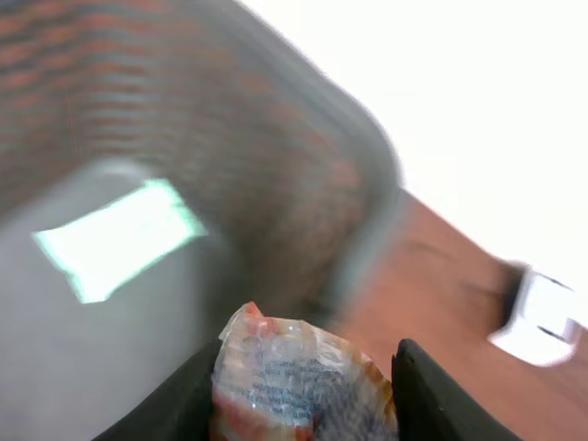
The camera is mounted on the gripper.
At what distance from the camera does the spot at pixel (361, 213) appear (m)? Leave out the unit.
0.291
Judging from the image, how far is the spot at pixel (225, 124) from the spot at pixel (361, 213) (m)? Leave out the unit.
0.161
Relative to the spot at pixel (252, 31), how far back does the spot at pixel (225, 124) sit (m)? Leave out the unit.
0.085
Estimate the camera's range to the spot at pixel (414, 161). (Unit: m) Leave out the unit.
0.634
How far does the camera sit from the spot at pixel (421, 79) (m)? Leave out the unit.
0.533
